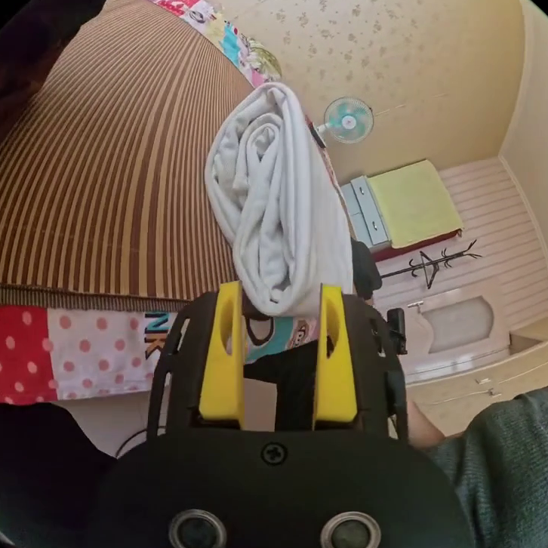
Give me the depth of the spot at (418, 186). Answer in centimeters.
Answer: about 258.2 centimeters
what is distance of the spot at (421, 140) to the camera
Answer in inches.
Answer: about 86.7 inches
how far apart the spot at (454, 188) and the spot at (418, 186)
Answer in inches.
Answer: about 32.5 inches
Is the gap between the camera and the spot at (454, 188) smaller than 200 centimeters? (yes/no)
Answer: no
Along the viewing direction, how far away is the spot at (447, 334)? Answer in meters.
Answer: about 2.441 meters
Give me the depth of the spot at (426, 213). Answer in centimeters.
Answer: about 249.9 centimeters
